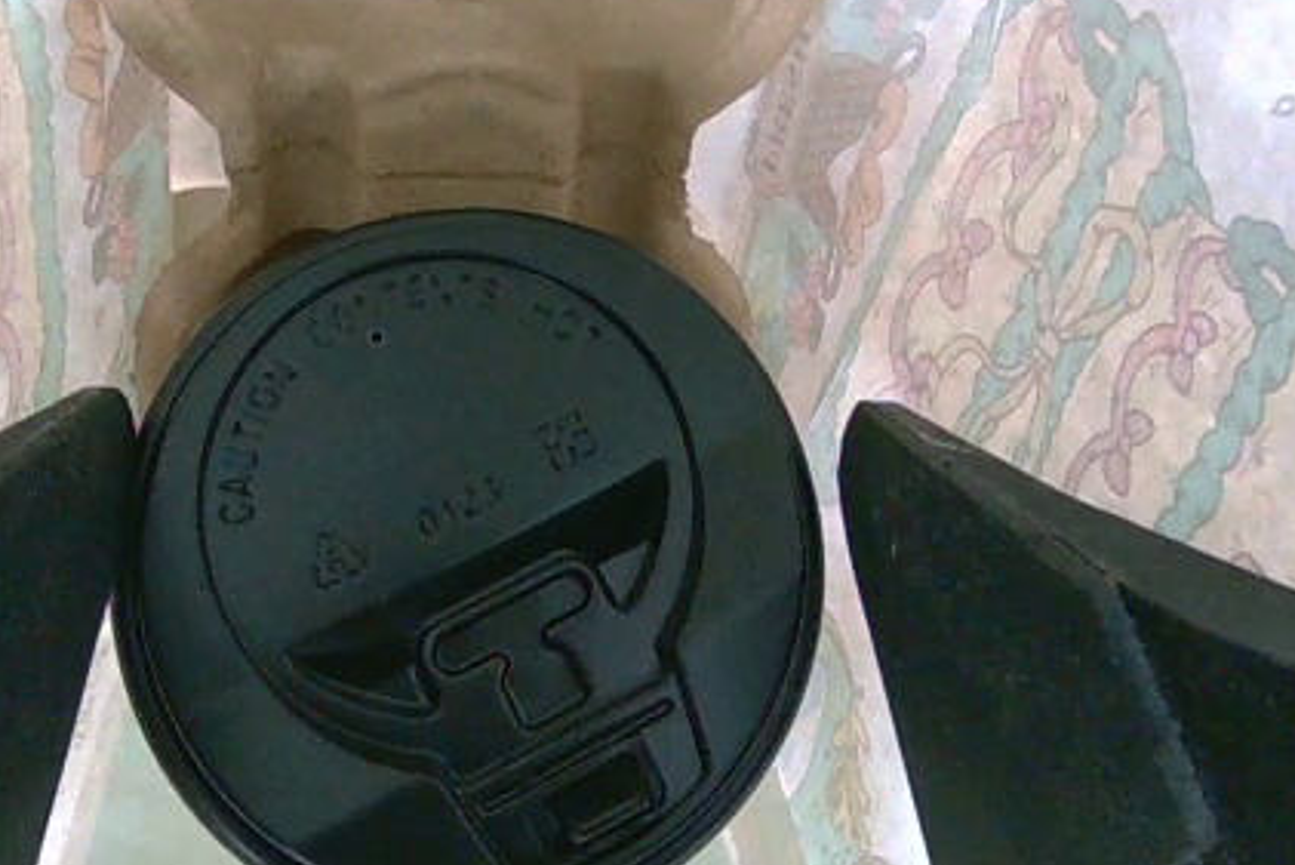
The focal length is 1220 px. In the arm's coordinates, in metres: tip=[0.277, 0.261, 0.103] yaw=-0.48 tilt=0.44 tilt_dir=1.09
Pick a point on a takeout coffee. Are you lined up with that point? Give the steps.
Takeout coffee: pixel (469, 567)
Spot straight below the gripper: (483, 422)
Error right in the image ≈ -0.002 m
Error up in the image ≈ -0.014 m
Image right, in the arm's axes = (cos(yaw), sin(yaw)) = (cos(-0.48), sin(-0.48)) = (0.887, -0.462)
Image up, in the arm's axes = (-sin(yaw), cos(yaw)) = (0.462, 0.887)
Move = error right × image right + error up × image up = -0.002 × (0.887, -0.462) + (-0.014) × (0.462, 0.887) = (-0.008, -0.011) m
New position = tip + move = (0.277, 0.261) + (-0.008, -0.011) = (0.269, 0.250) m
Length of the move = √((-0.008)² + (-0.011)²) = 0.014 m
Lined up (within 0.02 m)? 0.014 < 0.02, so yes
